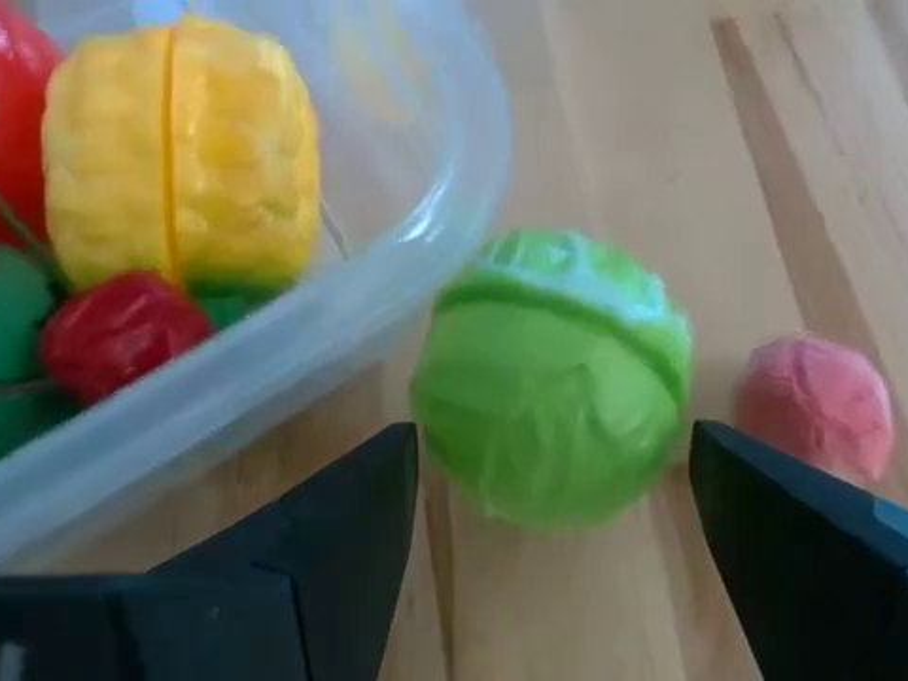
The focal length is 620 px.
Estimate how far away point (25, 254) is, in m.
0.105
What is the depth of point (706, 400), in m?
0.137
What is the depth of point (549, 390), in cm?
9.1
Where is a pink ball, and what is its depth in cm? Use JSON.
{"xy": [812, 409], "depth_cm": 11.1}
